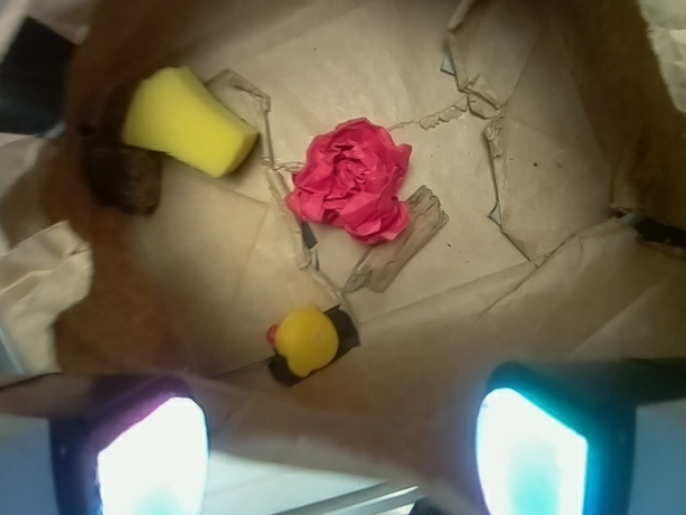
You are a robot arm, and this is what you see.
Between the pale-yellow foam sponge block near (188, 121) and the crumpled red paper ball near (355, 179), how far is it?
about 83 mm

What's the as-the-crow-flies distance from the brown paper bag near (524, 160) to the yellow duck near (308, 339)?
about 145 mm

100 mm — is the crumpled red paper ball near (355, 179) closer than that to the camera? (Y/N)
N

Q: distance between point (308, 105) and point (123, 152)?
about 97 mm

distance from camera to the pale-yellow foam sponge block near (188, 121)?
about 168 mm

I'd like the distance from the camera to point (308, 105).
about 197 mm

